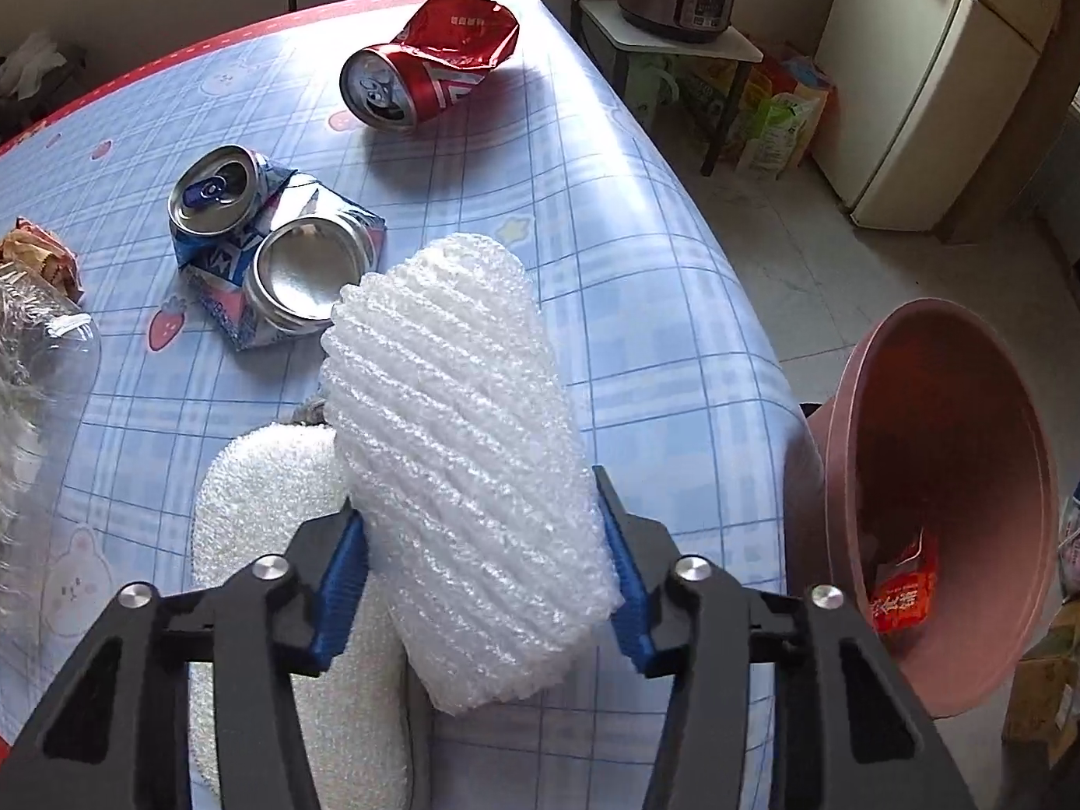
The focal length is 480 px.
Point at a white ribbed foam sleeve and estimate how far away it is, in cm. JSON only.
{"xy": [469, 481], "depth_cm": 9.3}
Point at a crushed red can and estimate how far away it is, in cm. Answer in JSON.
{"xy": [456, 38], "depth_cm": 23.2}
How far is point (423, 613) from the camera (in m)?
0.087
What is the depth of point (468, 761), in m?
0.108
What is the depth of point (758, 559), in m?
0.100
